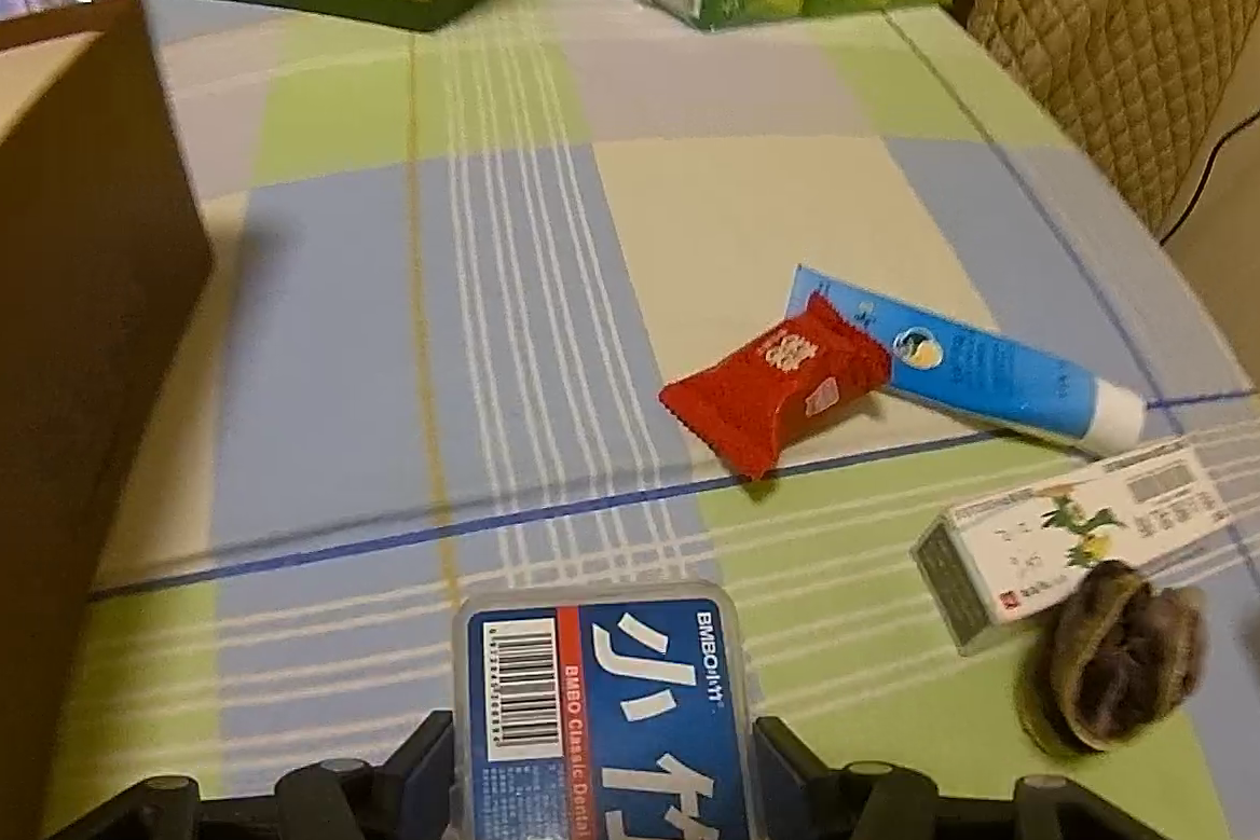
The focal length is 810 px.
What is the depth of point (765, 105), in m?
0.346
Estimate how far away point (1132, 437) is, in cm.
24.6
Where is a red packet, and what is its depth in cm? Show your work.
Pixel: (764, 396)
Opposite edges: (749, 343), (813, 426)
Span in the image = sqrt((813 - 749)^2 + (426 - 343)^2) = 105 px
Physical span ≈ 3.3 cm
Depth = focal length * physical span / span in the image = 810 * 3.3 / 105 = 25.5 cm
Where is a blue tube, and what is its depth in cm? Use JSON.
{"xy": [955, 367], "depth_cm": 26.5}
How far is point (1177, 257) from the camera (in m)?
0.742
